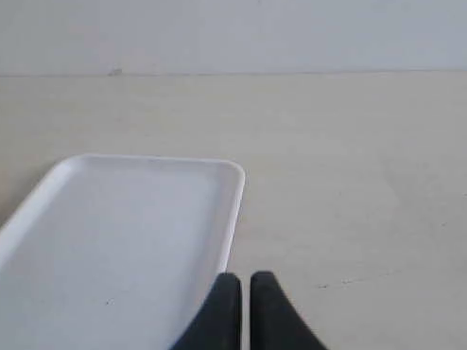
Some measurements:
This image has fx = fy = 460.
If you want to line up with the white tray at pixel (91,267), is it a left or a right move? Left, I think.
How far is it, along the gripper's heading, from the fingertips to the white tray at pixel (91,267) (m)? 0.231 m forward.
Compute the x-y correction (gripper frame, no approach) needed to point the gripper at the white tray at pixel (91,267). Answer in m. It's 0.125 m left and 0.127 m down in the gripper's frame.
